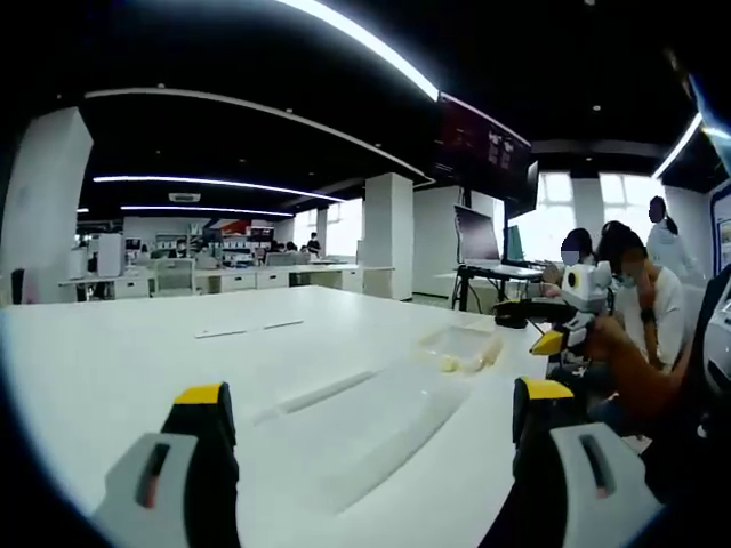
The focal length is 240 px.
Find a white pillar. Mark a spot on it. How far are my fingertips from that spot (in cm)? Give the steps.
Where the fingertips would meet: at (367, 365), depth ≈ 12.4 cm
White pillar: at (390, 193), depth ≈ 452.1 cm
Ahead = object depth − fingertip depth = 452.1 − 12.4 = 439.7 cm
Right of the fingertips ≈ 35.6 cm
Down from the fingertips ≈ -159.5 cm
Total distance = √(ahead² + right² + down²) = √(439.7² + 35.6² + (-159.5)²) = 469.1 cm
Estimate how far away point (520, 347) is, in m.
0.421
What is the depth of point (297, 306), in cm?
81.2
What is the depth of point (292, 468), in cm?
15.2
